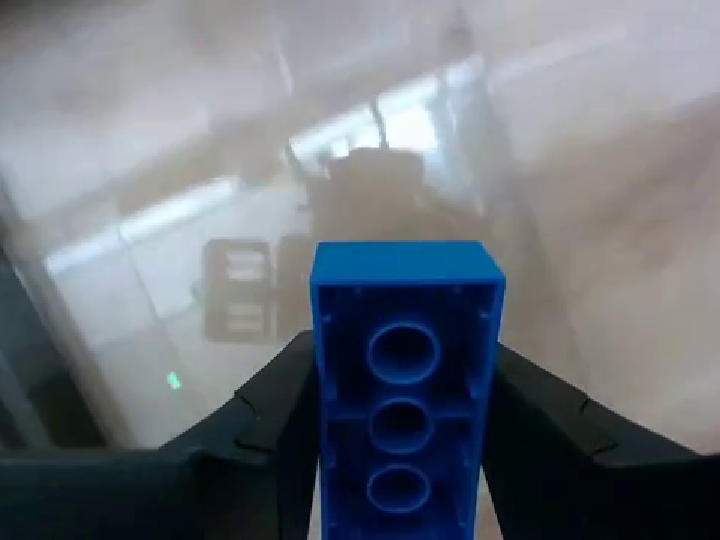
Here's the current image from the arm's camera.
Q1. how far is the spot at pixel (366, 171) from the blue block at (405, 374) in real life
Tell me briefly.
A1. Around 0.07 meters, point to point.

Q2. Guess how far the blue block at (405, 374) is from the lens. Tell me briefly.
A2. 0.08 meters.

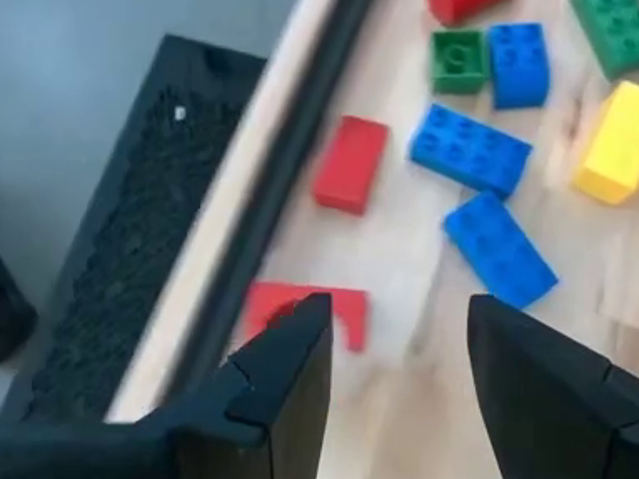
Q3. how far is the red block at (351, 166) from the spot at pixel (352, 476) in real life
Tell me briefly.
A3. Around 0.17 meters, point to point.

Q4. Guess how far the red block at (351, 166) is from the lens. Tell me briefly.
A4. 0.31 meters.

